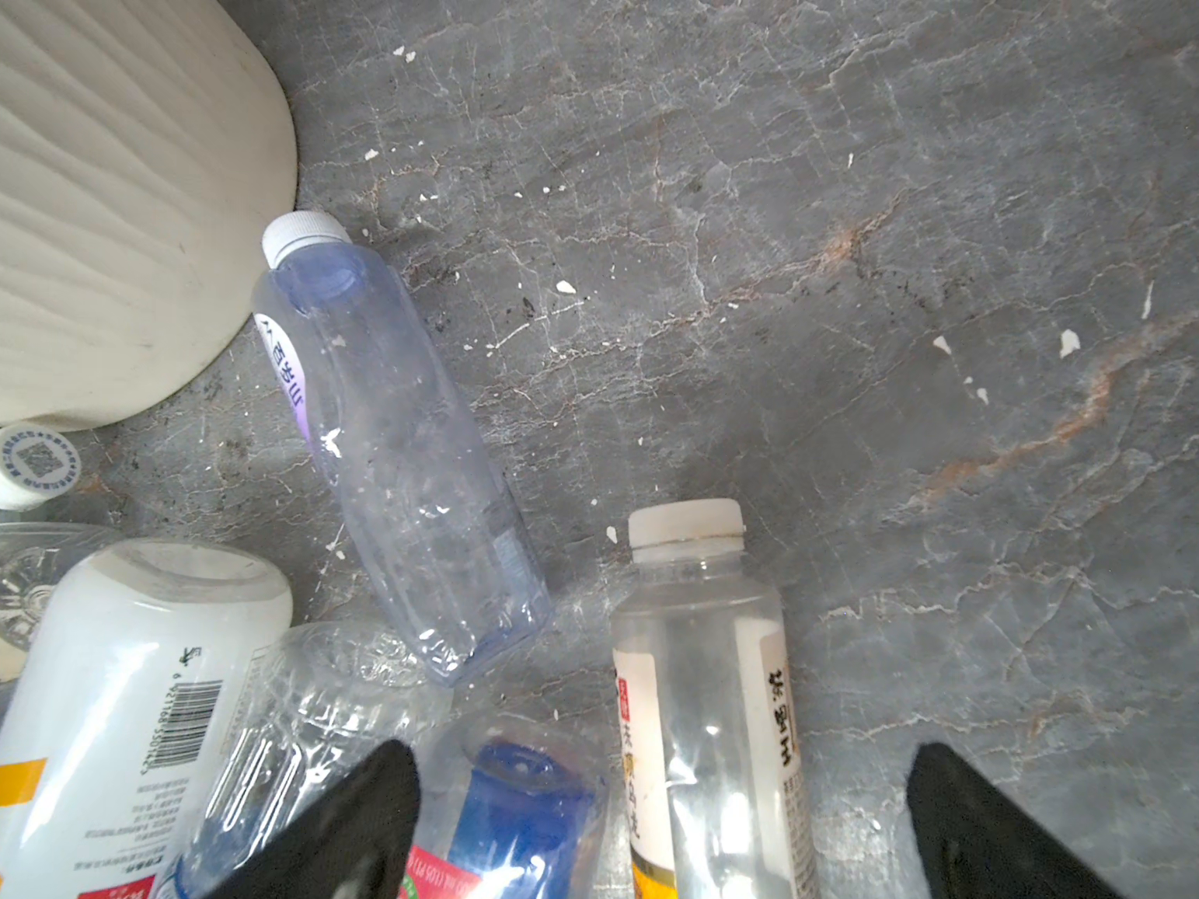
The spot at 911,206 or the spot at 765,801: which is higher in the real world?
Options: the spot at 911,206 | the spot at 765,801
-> the spot at 765,801
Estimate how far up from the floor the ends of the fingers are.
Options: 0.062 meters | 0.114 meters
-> 0.114 meters
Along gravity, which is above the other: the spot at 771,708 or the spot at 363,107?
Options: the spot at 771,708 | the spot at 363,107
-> the spot at 771,708
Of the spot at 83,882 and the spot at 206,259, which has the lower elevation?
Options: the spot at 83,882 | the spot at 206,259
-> the spot at 206,259
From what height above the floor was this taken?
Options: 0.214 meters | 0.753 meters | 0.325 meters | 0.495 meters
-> 0.214 meters
